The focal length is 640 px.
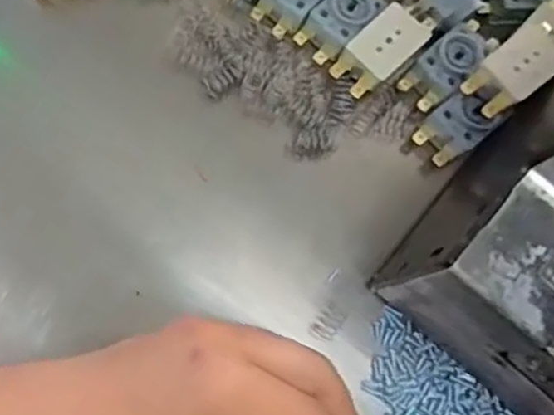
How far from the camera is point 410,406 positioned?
1.069 ft

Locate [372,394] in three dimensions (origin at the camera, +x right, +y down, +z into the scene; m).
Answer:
(0.042, 0.090, 0.324)

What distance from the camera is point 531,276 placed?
26.9 cm

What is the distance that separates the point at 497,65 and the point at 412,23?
0.046 metres

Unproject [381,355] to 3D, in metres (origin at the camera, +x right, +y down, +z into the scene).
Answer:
(0.047, 0.072, 0.329)

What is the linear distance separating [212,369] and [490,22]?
0.870ft

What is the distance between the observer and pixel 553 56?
349mm

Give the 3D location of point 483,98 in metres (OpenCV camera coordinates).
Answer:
(0.098, -0.054, 0.351)

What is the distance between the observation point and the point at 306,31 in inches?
14.11

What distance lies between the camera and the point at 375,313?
0.334 meters

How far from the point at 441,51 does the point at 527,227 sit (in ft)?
0.411

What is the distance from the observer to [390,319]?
333 mm

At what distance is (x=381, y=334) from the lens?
0.331 meters

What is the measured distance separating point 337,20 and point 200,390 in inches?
8.35

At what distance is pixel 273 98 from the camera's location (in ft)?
1.152

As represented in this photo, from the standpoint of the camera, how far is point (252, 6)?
13.98 inches
